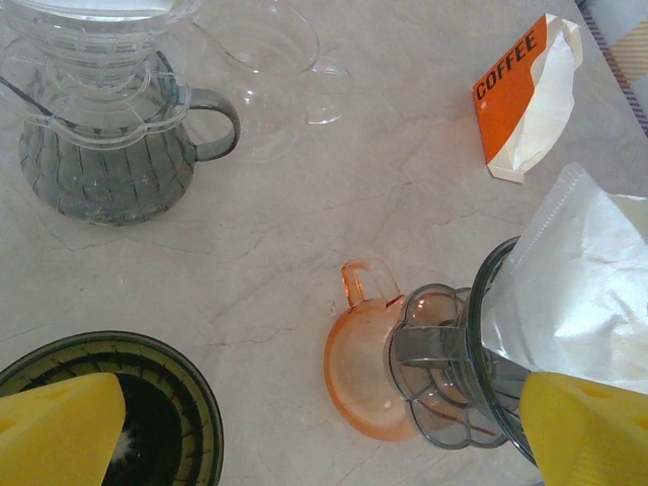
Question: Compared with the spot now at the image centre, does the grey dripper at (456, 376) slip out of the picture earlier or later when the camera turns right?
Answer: Later.

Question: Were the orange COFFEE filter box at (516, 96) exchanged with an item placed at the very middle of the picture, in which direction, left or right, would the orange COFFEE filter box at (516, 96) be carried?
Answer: Left.

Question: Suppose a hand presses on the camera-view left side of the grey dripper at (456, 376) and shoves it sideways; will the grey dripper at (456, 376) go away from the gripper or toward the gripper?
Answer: Away from the gripper.

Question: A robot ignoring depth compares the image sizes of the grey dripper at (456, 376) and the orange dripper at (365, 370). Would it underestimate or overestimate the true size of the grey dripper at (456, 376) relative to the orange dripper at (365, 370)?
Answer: Overestimate.

